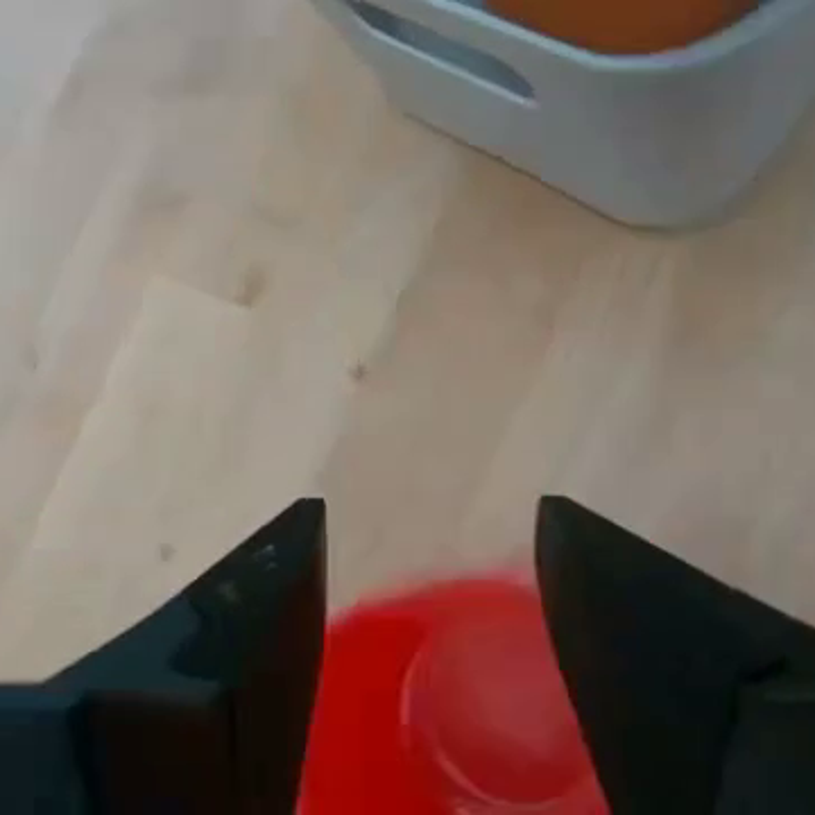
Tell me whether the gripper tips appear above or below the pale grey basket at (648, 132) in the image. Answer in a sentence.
In the image, the gripper tips are below the pale grey basket at (648, 132).
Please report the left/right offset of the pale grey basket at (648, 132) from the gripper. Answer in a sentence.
Laterally, the pale grey basket lies away from the gripper tips by 4.4 cm right.
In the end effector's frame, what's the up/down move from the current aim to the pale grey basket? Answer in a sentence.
In the gripper's frame, the pale grey basket sits relative to its pointing line, up or down, at 5.9 cm up.
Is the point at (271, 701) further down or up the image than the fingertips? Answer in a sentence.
The point at (271, 701) is further down in the image.
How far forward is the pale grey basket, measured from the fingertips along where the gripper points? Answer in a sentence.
For the fingertips to be even with the pale grey basket, the arm must advance 5.3 cm.
